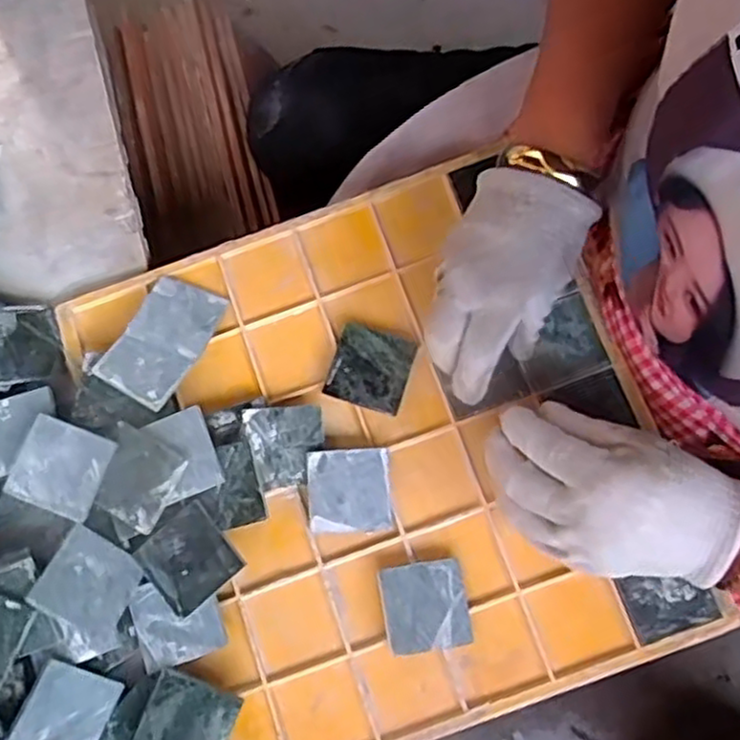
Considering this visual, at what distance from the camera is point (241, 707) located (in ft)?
1.357

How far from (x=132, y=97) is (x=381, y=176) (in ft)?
0.858

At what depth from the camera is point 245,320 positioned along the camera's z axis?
461 millimetres

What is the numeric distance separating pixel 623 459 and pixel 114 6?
105.4 centimetres

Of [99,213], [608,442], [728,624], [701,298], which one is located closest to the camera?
[701,298]

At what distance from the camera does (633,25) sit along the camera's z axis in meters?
0.381

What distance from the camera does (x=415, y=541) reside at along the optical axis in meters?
0.432

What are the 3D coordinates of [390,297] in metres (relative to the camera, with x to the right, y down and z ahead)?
(0.013, -0.045, 0.454)

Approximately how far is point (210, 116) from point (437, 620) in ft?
1.547

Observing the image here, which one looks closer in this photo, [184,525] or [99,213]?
[184,525]

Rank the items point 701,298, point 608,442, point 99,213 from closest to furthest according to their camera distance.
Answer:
1. point 701,298
2. point 608,442
3. point 99,213

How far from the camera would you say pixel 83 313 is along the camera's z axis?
0.464 meters

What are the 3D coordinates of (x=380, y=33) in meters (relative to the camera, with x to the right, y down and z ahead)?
(0.014, -0.472, 1.018)

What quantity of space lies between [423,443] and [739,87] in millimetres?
251

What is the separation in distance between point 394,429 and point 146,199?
1.104 ft

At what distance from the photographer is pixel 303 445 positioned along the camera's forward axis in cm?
43.5

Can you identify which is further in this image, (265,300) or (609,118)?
(265,300)

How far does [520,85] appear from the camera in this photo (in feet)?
1.647

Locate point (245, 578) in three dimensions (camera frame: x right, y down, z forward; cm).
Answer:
(-7.5, 12.5, 43.5)

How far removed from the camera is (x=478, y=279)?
36.7 cm

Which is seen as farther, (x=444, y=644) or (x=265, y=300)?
(x=265, y=300)

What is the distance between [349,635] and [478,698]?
0.082 m

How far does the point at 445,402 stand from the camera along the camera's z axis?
0.444 m
